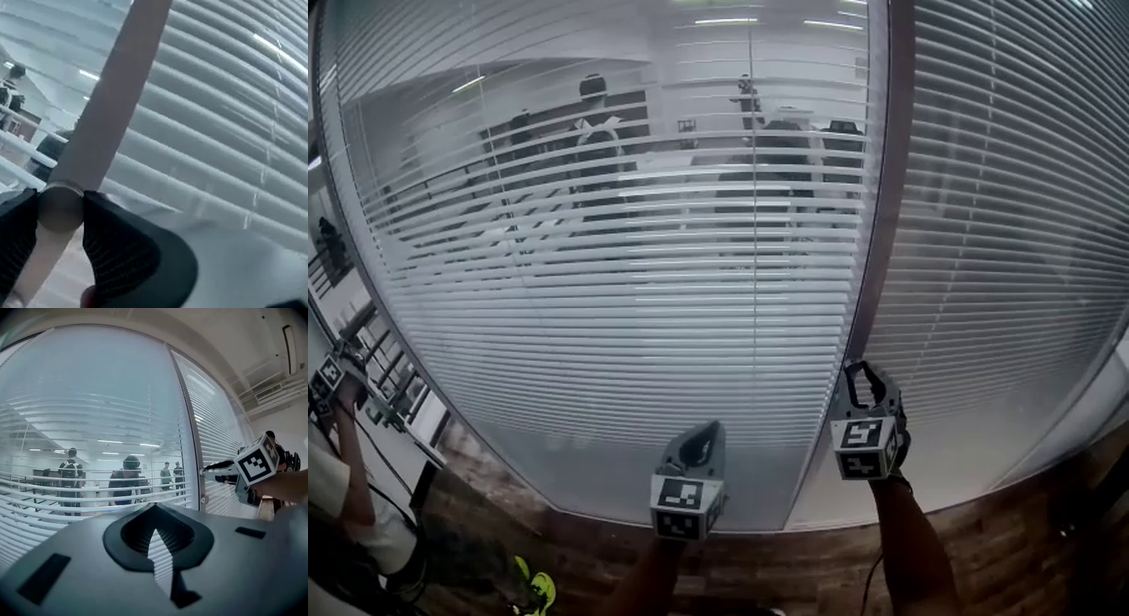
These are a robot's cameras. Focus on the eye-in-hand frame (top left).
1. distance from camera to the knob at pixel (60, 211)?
10.6 centimeters from the camera.
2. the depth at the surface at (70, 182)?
Around 11.0 centimeters.
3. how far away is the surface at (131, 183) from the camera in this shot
It's 14.8 centimeters away.
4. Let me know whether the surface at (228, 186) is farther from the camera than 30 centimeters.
no
